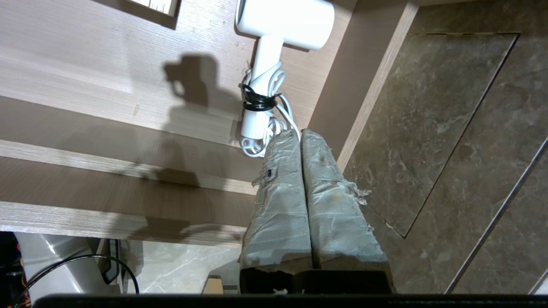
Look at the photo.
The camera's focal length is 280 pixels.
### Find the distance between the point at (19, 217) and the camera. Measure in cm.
23.4

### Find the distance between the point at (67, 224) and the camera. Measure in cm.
24.6

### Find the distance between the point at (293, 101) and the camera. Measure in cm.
47.2

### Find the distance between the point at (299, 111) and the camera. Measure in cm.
48.2

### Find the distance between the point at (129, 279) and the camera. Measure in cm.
65.4

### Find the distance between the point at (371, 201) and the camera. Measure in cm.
47.6

